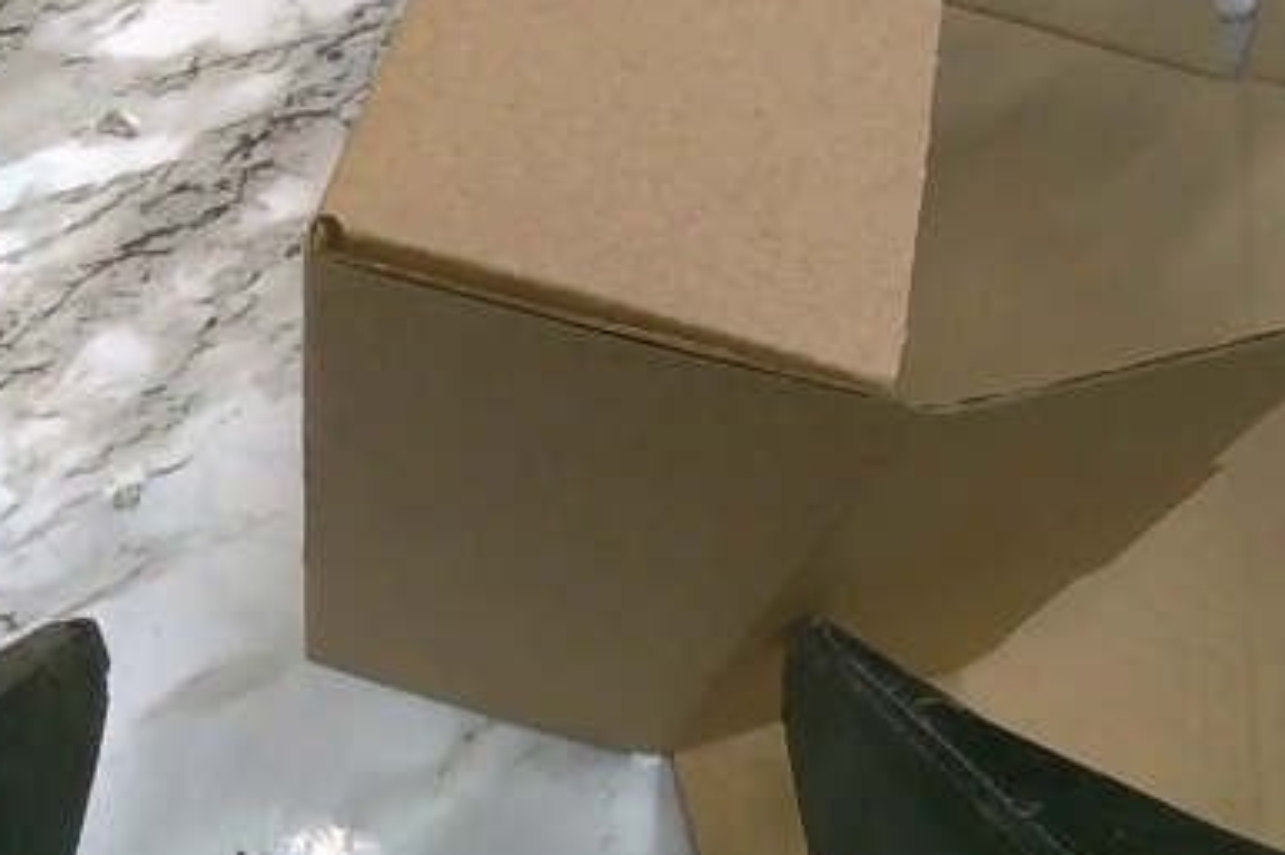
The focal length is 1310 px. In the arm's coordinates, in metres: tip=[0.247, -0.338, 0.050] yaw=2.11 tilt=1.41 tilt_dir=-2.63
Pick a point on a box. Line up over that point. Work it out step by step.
Box: pixel (826, 235)
Going straight down, the gripper lands at: (407, 756)
Error right in the image ≈ 0.024 m
Error up in the image ≈ 0.013 m
Image right, in the arm's axes = (cos(yaw), sin(yaw)) = (cos(2.11), sin(2.11)) = (-0.513, 0.858)
Image up, in the arm's axes = (-sin(yaw), cos(yaw)) = (-0.858, -0.513)
Move = error right × image right + error up × image up = 0.024 × (-0.513, 0.858) + 0.013 × (-0.858, -0.513) = (-0.023, 0.014) m
Goal = tip + move = (0.247, -0.338) + (-0.023, 0.014) = (0.224, -0.324) m
Distance to move = √((-0.023)² + 0.014²) = 0.027 m
Already lined up (within 0.02 m)? 0.027 ≥ 0.02, so no
